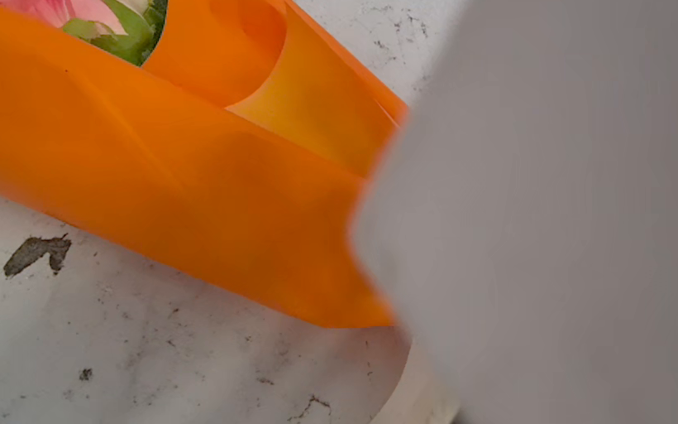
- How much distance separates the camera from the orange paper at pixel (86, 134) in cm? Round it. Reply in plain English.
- I'd estimate 25cm.
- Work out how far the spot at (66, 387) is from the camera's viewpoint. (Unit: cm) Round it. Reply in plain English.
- It's roughly 27cm from the lens.
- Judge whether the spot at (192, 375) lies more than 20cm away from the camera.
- yes
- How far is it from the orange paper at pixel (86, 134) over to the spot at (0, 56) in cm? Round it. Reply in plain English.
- That's roughly 4cm.
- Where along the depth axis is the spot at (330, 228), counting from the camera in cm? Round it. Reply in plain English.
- 24cm, roughly.
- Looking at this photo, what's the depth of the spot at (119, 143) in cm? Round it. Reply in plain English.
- Estimated at 25cm.
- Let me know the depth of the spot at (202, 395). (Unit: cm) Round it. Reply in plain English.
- 27cm.
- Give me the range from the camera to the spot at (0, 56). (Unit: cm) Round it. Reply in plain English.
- The depth is 25cm.
